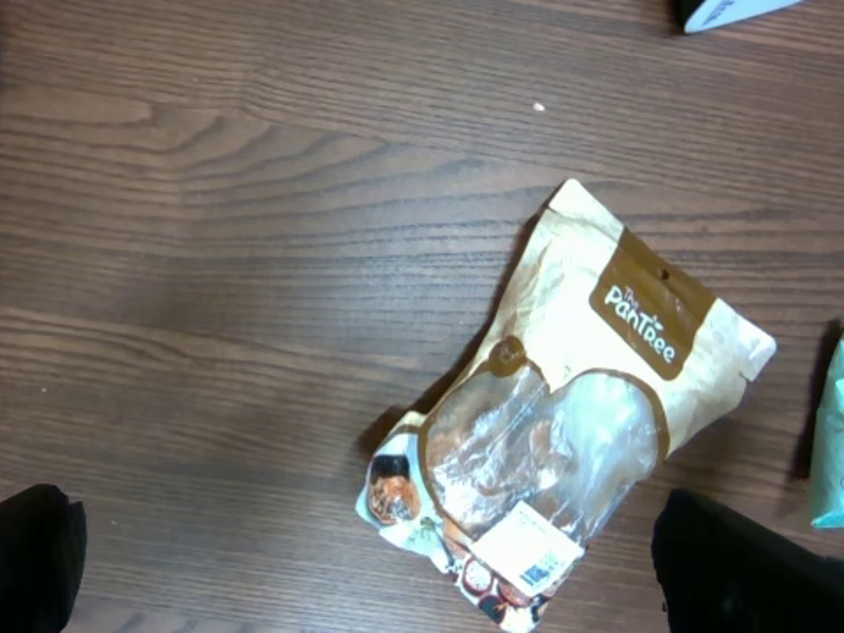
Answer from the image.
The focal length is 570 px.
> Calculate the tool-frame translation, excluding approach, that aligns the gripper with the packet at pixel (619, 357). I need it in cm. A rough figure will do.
The sideways and vertical offset from the gripper's axis to the packet at pixel (619, 357) is 14 centimetres right and 8 centimetres down.
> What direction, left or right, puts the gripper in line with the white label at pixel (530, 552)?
That's right.
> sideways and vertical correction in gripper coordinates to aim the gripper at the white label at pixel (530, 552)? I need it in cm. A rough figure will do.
It's 9 centimetres right and 17 centimetres down in the gripper's frame.
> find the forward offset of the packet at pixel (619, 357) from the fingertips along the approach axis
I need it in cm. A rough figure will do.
Estimated 20 centimetres.
